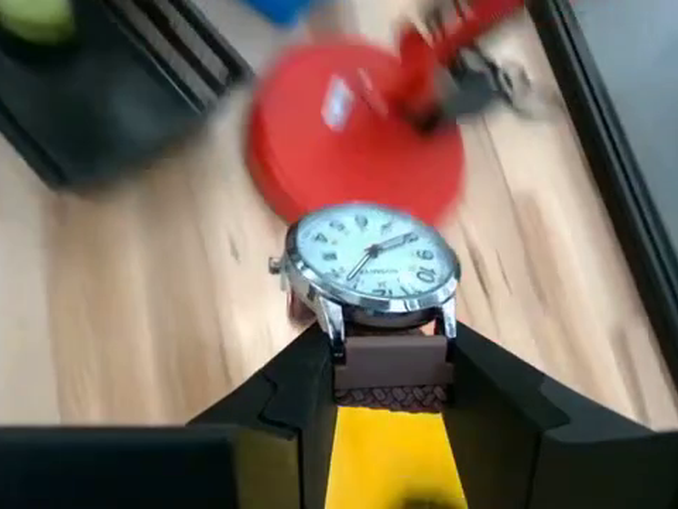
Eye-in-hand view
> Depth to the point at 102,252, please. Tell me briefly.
It's about 9.4 inches away.
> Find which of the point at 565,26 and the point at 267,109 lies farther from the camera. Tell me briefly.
The point at 565,26 is deeper.
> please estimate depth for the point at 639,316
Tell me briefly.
Looks like 14.1 inches.
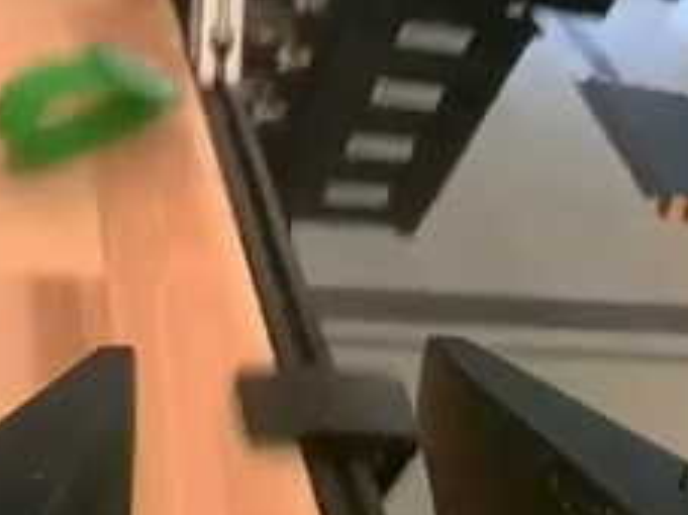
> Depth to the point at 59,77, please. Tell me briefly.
It's about 13.7 inches away.
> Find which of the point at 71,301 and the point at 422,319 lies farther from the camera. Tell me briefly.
The point at 422,319 is deeper.
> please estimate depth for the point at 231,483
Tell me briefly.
Looks like 11.7 inches.
